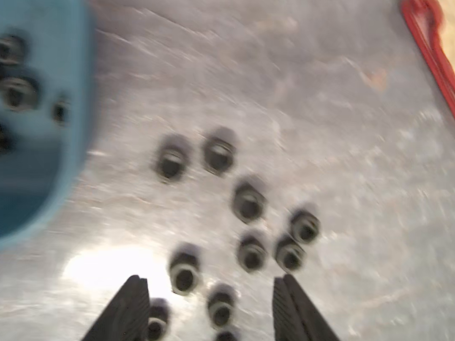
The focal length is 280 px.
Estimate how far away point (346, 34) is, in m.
0.224
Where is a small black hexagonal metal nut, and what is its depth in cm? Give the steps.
Position in the image: (249, 200)
Opposite edges: (235, 191), (260, 217)
Size in the image = sqrt((260 - 235)**2 + (217 - 191)**2) = 36 px
Physical size ~ 2.6 cm
Depth = focal length * physical size / size in the image = 280 * 2.6 / 36 = 20.2 cm
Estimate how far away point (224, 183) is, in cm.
22.0
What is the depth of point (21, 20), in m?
0.192
